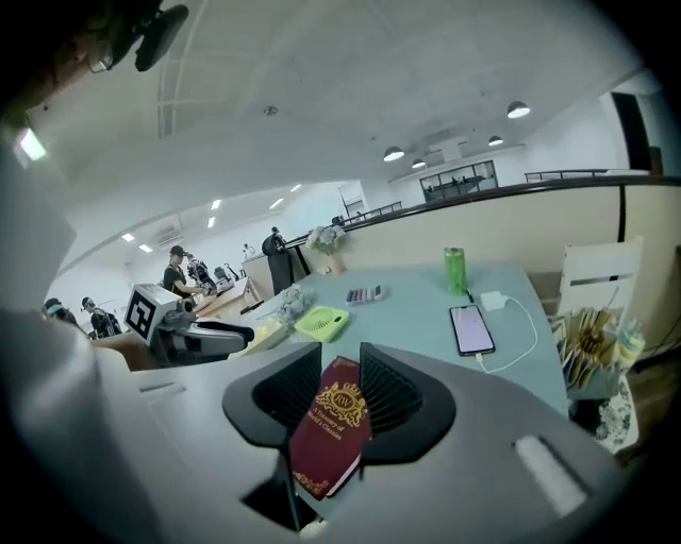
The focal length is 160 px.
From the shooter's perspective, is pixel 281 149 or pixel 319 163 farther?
pixel 319 163

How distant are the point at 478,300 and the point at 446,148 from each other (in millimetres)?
6712

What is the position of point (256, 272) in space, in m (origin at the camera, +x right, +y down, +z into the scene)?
(-1.180, 0.121, 2.017)

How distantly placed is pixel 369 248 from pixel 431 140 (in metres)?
6.30

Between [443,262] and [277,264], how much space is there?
1176 millimetres

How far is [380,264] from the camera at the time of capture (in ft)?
2.76

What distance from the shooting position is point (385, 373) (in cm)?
7.4

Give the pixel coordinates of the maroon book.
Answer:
(332, 425)

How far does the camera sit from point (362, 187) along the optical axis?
518.5 centimetres

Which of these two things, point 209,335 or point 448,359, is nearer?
point 209,335

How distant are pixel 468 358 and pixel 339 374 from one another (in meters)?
0.26

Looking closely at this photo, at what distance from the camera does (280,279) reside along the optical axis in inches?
49.93

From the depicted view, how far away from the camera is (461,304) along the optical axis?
0.39 metres

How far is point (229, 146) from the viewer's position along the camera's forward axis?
1.95 metres

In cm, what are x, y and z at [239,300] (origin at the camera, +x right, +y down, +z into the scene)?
(-100.6, 35.4, 137.4)

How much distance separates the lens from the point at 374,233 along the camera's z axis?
0.79m

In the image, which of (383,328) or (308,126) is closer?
(383,328)

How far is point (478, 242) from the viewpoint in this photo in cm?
52.3
